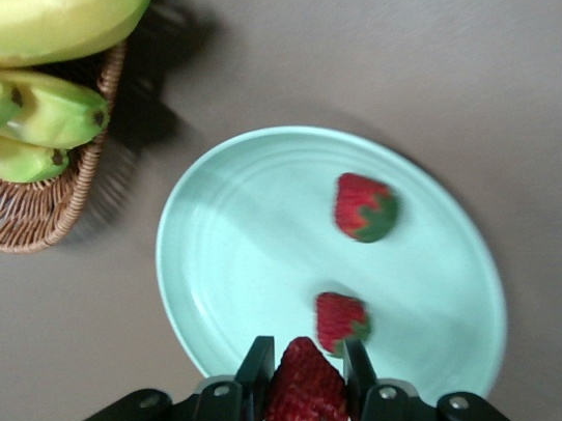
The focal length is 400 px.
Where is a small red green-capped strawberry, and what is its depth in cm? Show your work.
Position in the image: (367, 203)
Edge pixels: (335, 201), (396, 218)
Span in pixels = sqrt((396 - 335)^2 + (218 - 201)^2) = 63 px
Real span: about 3.0 cm
Distance = focal length * real span / span in pixels = 400 * 3.0 / 63 = 19.0 cm
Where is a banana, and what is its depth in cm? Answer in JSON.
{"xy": [60, 16], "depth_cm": 15.8}
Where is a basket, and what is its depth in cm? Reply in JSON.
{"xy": [39, 211], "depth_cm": 27.6}
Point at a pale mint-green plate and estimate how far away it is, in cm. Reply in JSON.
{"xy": [252, 245], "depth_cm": 24.4}
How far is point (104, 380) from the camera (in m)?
0.36
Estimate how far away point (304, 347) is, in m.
0.15
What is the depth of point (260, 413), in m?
0.13
